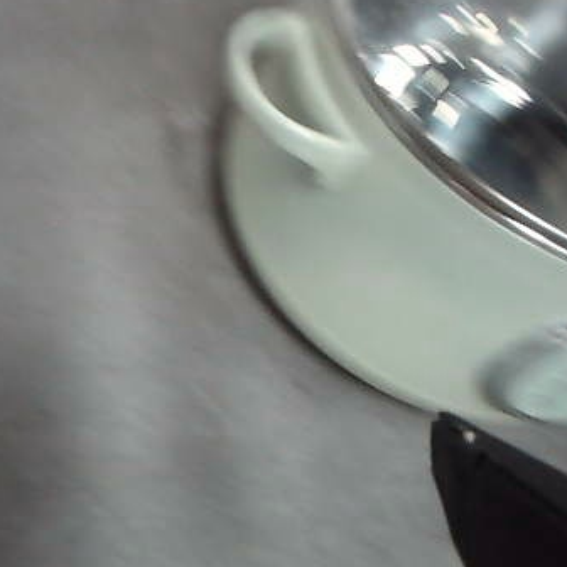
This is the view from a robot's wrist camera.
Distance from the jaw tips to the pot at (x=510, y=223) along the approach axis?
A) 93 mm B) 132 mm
B
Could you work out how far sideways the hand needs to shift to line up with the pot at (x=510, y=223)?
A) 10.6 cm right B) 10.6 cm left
A
